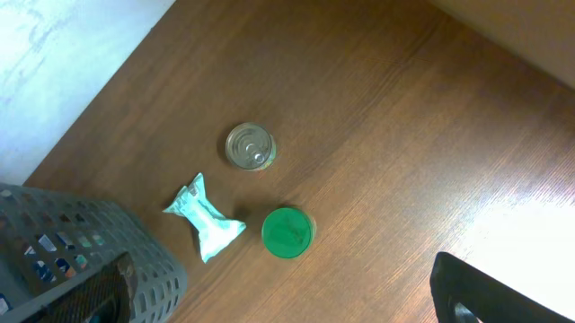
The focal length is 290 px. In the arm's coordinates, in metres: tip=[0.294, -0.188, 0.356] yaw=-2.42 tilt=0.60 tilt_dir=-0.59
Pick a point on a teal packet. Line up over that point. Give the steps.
Teal packet: at (220, 229)
Spot straight below the gripper: (326, 217)
Offset right in the image ≈ -0.159 m
Offset up in the image ≈ -0.019 m
Image right, in the arm's axes = (cos(yaw), sin(yaw)) = (cos(-2.42), sin(-2.42)) = (-0.751, -0.661)
Image up, in the arm's axes = (-sin(yaw), cos(yaw)) = (0.661, -0.751)
Move = offset right × image right + offset up × image up = -0.159 × (-0.751, -0.661) + (-0.019) × (0.661, -0.751) = (0.107, 0.119) m
Goal = tip + move = (0.294, -0.188) + (0.107, 0.119) = (0.401, -0.069) m
Distance to move = √(0.107² + 0.119²) = 0.160 m
Lined up to begin with (within 0.02 m)? 0.160 ≥ 0.02, so no
